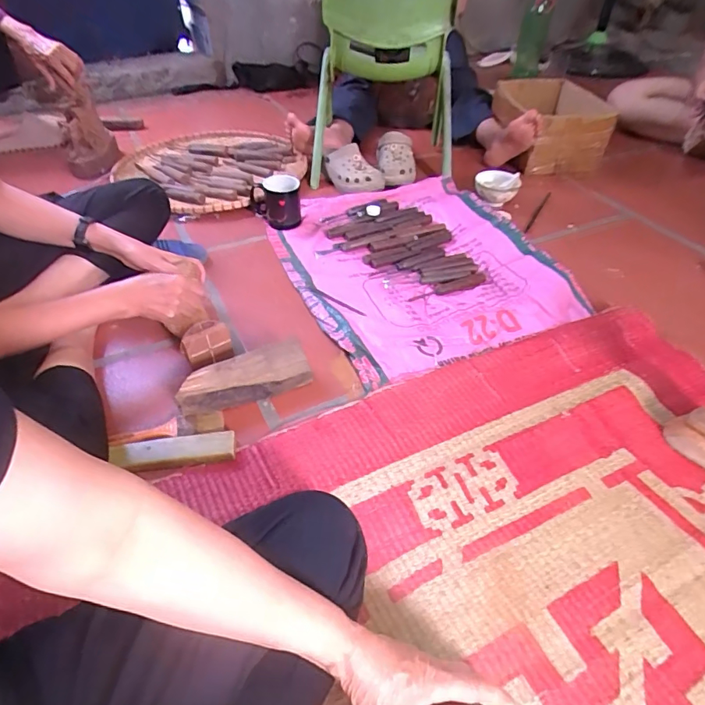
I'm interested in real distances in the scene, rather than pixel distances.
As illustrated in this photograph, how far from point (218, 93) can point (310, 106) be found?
351mm

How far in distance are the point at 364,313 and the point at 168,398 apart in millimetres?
365

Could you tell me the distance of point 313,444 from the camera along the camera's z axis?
664 millimetres

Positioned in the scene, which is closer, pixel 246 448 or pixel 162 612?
pixel 162 612

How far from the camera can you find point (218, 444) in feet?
2.105

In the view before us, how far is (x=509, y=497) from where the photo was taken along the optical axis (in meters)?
0.609

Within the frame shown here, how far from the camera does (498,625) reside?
1.661ft

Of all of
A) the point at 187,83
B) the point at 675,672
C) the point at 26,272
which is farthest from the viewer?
the point at 187,83

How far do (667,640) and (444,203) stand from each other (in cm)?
90.2

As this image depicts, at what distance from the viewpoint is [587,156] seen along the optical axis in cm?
120.3

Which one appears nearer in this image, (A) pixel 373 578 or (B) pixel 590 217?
(A) pixel 373 578

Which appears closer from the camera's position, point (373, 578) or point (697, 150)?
point (373, 578)

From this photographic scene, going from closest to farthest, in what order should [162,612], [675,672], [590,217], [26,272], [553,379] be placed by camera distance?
[162,612]
[675,672]
[553,379]
[26,272]
[590,217]

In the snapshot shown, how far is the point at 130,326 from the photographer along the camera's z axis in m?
0.829

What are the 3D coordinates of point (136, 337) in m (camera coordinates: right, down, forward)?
(-0.377, -0.027, 0.826)

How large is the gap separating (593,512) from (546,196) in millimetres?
784

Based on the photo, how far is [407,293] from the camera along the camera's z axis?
90.1 cm

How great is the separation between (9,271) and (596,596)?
0.992m

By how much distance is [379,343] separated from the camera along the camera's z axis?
31.39 inches

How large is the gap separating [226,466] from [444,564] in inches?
12.10

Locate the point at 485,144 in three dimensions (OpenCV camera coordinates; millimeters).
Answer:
(358, -560, 1274)

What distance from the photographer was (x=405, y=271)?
94.9 cm

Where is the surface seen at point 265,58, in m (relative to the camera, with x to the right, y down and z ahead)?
(-0.317, -1.072, 1.726)
